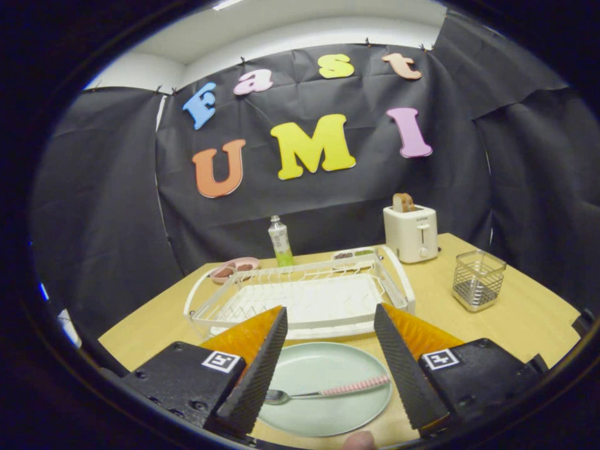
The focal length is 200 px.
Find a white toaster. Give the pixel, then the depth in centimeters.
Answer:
(411, 232), 50.6 centimeters

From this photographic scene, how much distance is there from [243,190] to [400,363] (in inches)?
37.42

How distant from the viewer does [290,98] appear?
2.682 feet

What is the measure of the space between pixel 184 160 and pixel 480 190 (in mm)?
1585

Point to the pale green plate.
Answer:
(325, 400)

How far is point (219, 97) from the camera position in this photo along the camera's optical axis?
2.765 ft

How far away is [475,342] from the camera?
5.0 cm

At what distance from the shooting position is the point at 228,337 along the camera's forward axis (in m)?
0.095

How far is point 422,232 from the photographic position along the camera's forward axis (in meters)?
0.496

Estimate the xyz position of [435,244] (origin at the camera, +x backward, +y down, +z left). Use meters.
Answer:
(-0.501, 0.067, -0.403)

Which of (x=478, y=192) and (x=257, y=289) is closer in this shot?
(x=257, y=289)

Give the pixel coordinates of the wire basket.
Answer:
(478, 279)

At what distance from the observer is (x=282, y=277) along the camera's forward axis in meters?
0.637

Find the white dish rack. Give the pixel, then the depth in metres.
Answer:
[300, 300], 0.454 metres

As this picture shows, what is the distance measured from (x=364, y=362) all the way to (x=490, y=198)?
3.566 ft

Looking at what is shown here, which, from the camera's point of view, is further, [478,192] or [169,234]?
[169,234]

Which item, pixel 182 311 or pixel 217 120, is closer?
pixel 182 311

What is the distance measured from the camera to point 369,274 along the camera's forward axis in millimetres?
525

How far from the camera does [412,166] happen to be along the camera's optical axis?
0.785 meters

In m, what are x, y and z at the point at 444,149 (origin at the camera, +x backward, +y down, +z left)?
(-0.736, -0.444, -0.693)

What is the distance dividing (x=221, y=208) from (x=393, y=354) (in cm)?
98.6

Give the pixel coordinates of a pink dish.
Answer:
[234,268]

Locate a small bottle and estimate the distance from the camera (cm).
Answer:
[280, 242], 64.7 cm
